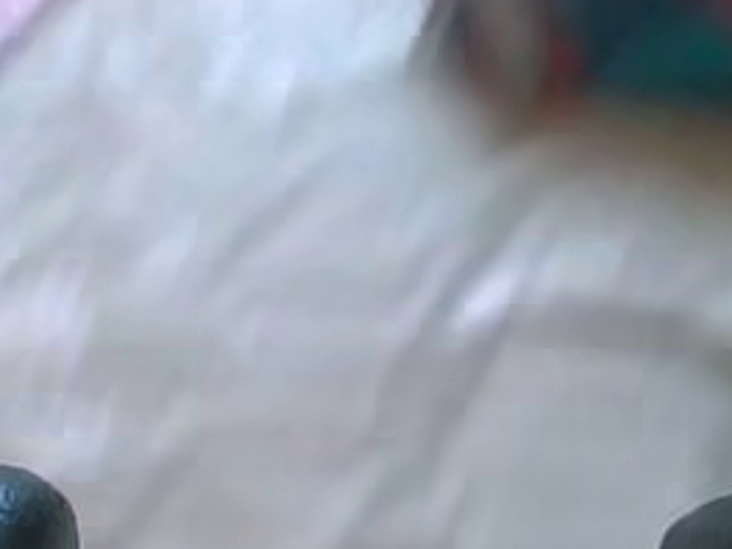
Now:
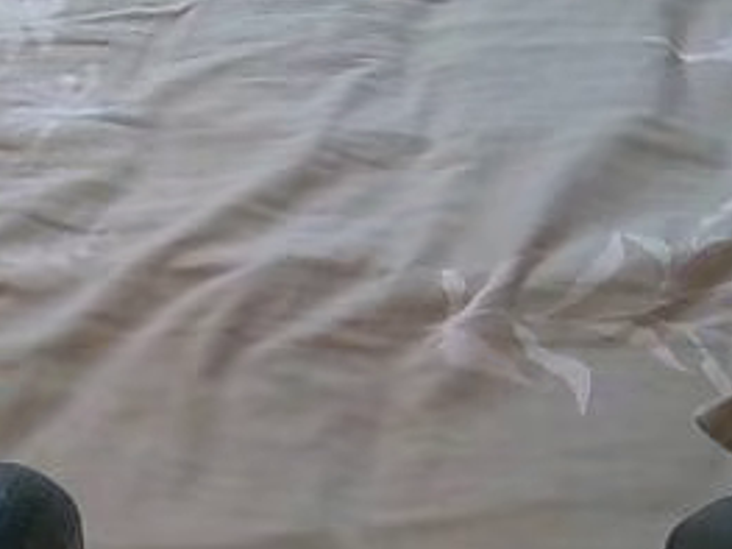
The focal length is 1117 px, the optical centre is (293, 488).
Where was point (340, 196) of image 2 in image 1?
out of view
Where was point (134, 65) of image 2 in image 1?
[158, 407]
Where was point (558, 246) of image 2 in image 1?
out of view
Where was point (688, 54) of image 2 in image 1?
out of view
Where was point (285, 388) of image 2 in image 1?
out of view
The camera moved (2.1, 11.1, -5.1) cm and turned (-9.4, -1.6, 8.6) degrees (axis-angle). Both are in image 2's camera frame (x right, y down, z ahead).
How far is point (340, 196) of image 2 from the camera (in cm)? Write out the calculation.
Match in image 1: out of view, so can't triangulate
Estimated depth: about 53.5 cm
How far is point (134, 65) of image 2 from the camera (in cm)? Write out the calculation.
Match in image 1: (158, 407)
Lens distortion: small
With the camera's turn undone = (158, 407) rotated by (9.4, 1.6, -8.6) degrees = (162, 240)
Disparity in y = 240 - 65 = 175 px
Pixels from centre = 240 - 488 = -248 px
Depth = (focal length * move down - pixels from centre * move ahead) / disparity = (1117 * 11.1 - (-248) * (-5.1)) / 175 = (12398.7 - 1264.8) / 175 = 11133.9 / 175 = 63.6 cm
